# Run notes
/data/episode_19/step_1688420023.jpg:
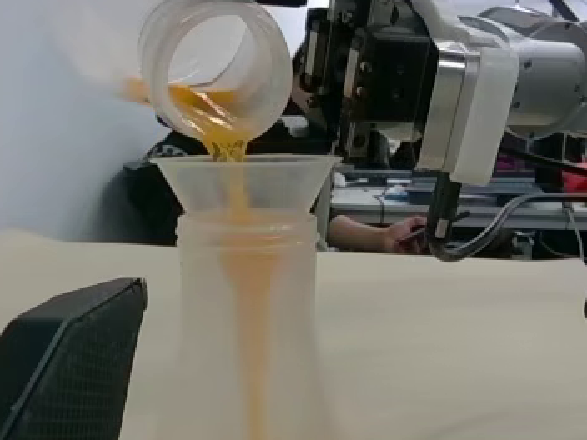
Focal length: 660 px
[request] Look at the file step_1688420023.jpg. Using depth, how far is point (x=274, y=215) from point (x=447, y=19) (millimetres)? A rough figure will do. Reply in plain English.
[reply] I get 119mm.
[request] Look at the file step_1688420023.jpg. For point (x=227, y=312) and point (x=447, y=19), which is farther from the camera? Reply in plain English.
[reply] Point (x=447, y=19) sits farther back.
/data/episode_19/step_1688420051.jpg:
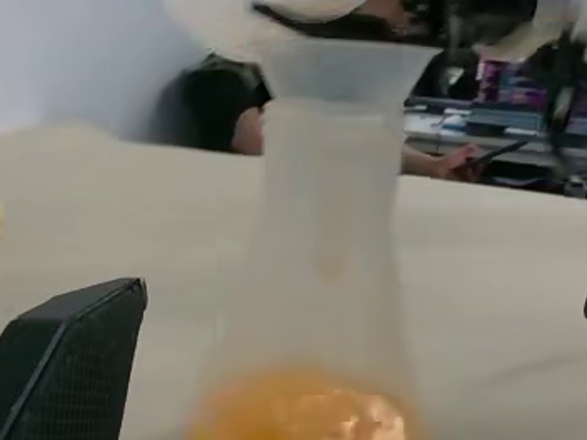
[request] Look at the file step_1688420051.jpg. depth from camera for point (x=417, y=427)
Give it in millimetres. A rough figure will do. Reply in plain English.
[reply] Approximately 263mm.
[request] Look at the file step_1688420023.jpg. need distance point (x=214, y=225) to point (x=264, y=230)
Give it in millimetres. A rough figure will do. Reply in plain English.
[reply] Around 15mm.
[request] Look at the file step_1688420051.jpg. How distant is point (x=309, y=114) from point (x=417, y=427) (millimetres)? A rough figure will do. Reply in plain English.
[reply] Looks like 143mm.
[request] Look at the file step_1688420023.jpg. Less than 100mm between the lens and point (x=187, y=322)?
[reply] no
